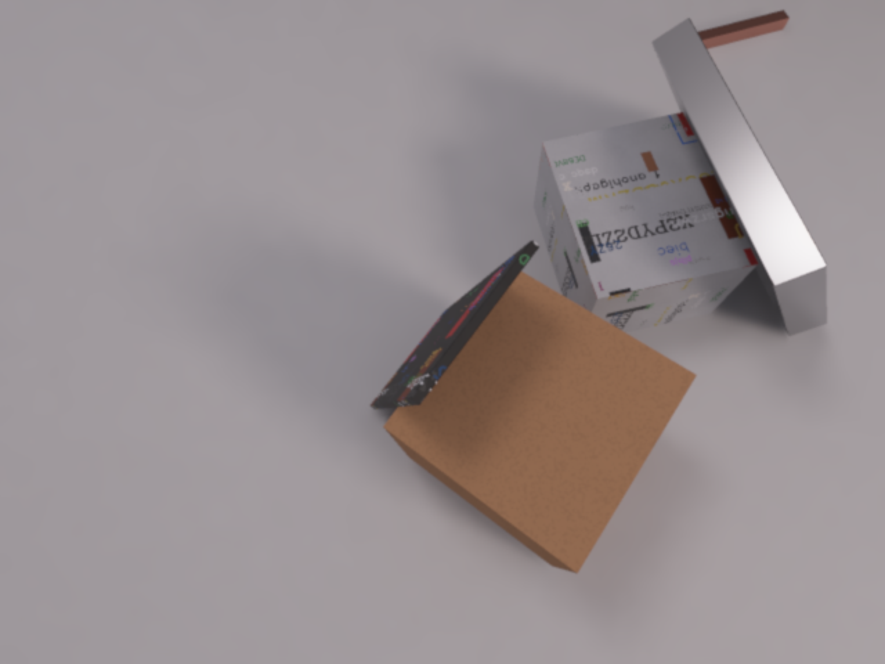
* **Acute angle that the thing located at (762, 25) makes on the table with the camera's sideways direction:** 14°
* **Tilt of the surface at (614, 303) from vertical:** 0°
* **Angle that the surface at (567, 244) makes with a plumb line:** 0°
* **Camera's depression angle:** 68°
